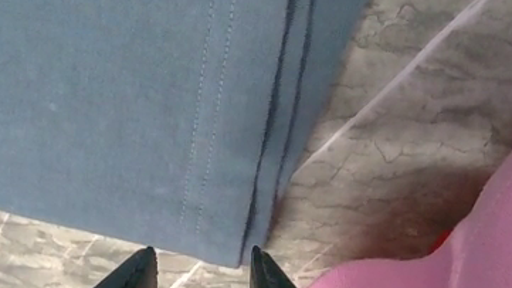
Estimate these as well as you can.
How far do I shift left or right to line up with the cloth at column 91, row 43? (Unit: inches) Left: 1.4 in
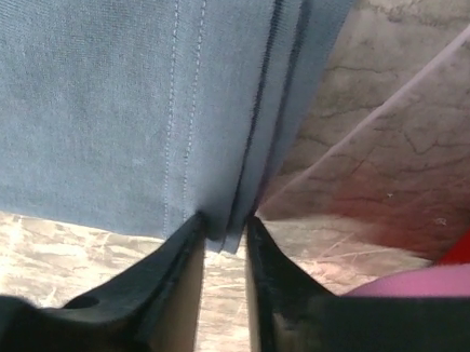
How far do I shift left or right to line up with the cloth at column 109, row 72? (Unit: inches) Left: 1.1 in
